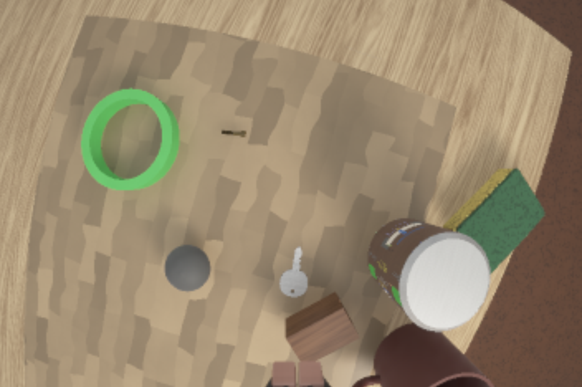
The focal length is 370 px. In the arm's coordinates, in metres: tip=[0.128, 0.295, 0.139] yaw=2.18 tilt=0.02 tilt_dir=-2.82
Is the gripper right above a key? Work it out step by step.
Key: at (295, 278)
Spot straight below the gripper: (288, 250)
Offset right in the picture ~ 0.006 m
Offset up in the picture ~ -0.026 m
Picture right, in the arm's axes = (cos(yaw), sin(yaw)) = (cos(2.18), sin(2.18)) = (-0.572, 0.820)
Picture up, in the arm's axes = (-sin(yaw), cos(yaw)) = (-0.820, -0.572)
Move = offset right * picture right + offset up * picture up = 0.006 * (-0.572, 0.820) + (-0.026) * (-0.820, -0.572) = (0.018, 0.020) m
Goal = tip + move = (0.128, 0.295) + (0.018, 0.020) = (0.146, 0.315) m
Length of the move = sqrt(0.018**2 + 0.020**2) = 0.027 m
Lined up (within 0.02 m)? 0.027 >= 0.02, so no
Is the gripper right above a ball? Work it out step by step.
Ball: at (187, 268)
Spot straight below the gripper: (288, 250)
Offset right in the picture ~ -0.087 m
Offset up in the picture ~ -0.008 m
Picture right, in the arm's axes = (cos(yaw), sin(yaw)) = (cos(2.18), sin(2.18)) = (-0.572, 0.820)
Picture up, in the arm's axes = (-sin(yaw), cos(yaw)) = (-0.820, -0.572)
Move = offset right * picture right + offset up * picture up = -0.087 * (-0.572, 0.820) + (-0.008) * (-0.820, -0.572) = (0.056, -0.067) m
Goal = tip + move = (0.128, 0.295) + (0.056, -0.067) = (0.184, 0.228) m
Length of the move = sqrt(0.056**2 + (-0.067)**2) = 0.087 m
Lined up (within 0.02 m)? 0.087 >= 0.02, so no
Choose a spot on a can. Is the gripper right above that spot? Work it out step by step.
Can: at (430, 272)
Spot straight below the gripper: (288, 250)
Offset right in the picture ~ 0.096 m
Offset up in the picture ~ 0.005 m (measured parallel to the ground, though from here the point appears below the landing spot)
Picture right, in the arm's axes = (cos(yaw), sin(yaw)) = (cos(2.18), sin(2.18)) = (-0.572, 0.820)
Picture up, in the arm's axes = (-sin(yaw), cos(yaw)) = (-0.820, -0.572)
Move = offset right * picture right + offset up * picture up = 0.096 * (-0.572, 0.820) + 0.005 * (-0.820, -0.572) = (-0.059, 0.076) m
Goal = tip + move = (0.128, 0.295) + (-0.059, 0.076) = (0.069, 0.371) m
Length of the move = sqrt((-0.059)**2 + 0.076**2) = 0.096 m
Lined up (within 0.02 m)? 0.096 >= 0.02, so no
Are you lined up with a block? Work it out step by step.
Block: at (319, 329)
Spot straight below the gripper: (288, 250)
Offset right in the picture ~ 0.026 m
Offset up in the picture ~ -0.060 m
Picture right, in the arm's axes = (cos(yaw), sin(yaw)) = (cos(2.18), sin(2.18)) = (-0.572, 0.820)
Picture up, in the arm's axes = (-sin(yaw), cos(yaw)) = (-0.820, -0.572)
Move = offset right * picture right + offset up * picture up = 0.026 * (-0.572, 0.820) + (-0.060) * (-0.820, -0.572) = (0.034, 0.056) m
Goal = tip + move = (0.128, 0.295) + (0.034, 0.056) = (0.162, 0.351) m
Length of the move = sqrt(0.034**2 + 0.056**2) = 0.066 m
Lined up (within 0.02 m)? 0.066 >= 0.02, so no
